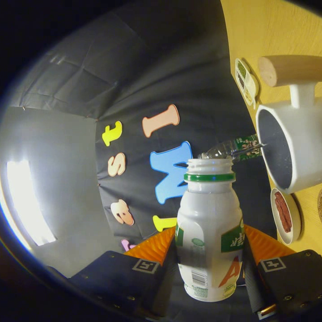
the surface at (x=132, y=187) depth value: 1028 millimeters
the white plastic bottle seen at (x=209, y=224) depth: 83 millimeters
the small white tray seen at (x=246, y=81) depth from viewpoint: 296 millimeters
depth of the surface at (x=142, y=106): 1020 millimeters
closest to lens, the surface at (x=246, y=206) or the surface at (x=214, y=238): the surface at (x=214, y=238)
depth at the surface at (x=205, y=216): 85 millimeters
